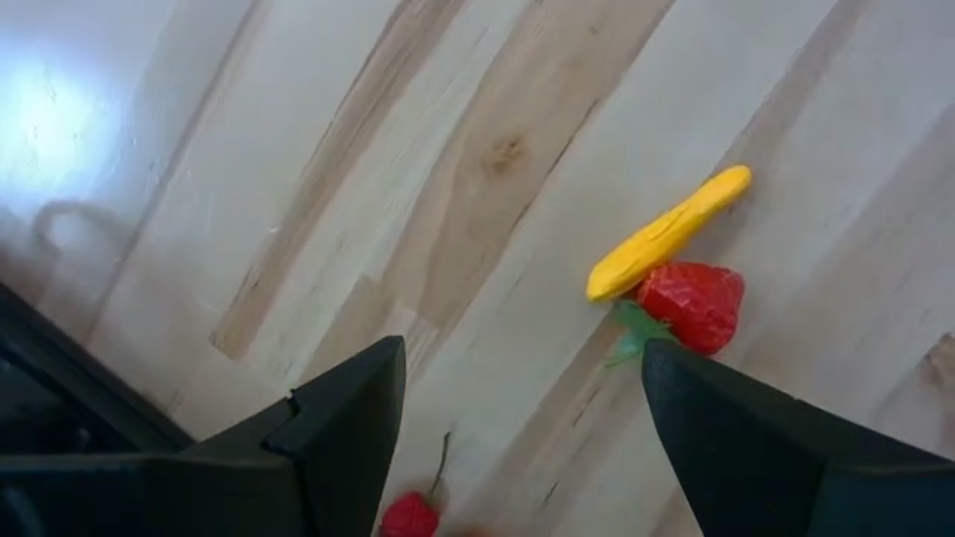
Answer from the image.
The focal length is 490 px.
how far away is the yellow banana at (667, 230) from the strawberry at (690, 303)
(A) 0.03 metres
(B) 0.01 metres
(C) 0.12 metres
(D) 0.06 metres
(A)
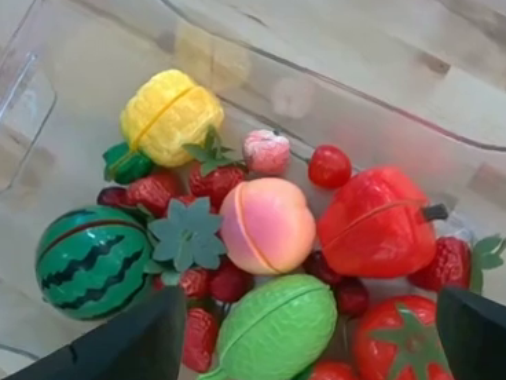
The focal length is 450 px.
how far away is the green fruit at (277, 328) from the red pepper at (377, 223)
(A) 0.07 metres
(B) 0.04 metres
(A)
